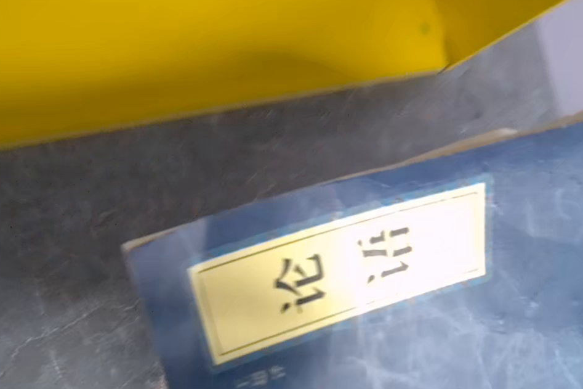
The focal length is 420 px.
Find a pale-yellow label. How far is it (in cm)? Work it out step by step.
Position in the image: (296, 284)
Edge pixels: (200, 317), (485, 221)
Size in the image = √((485 − 200)² + (317 − 221)²) = 301 px
True size ≈ 8.7 cm
Distance from the camera = focal length × true size / size in the image = 420 × 8.7 / 301 = 12.1 cm
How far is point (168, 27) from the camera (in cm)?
24.2
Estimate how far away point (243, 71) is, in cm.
26.9
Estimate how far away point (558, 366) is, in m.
0.140
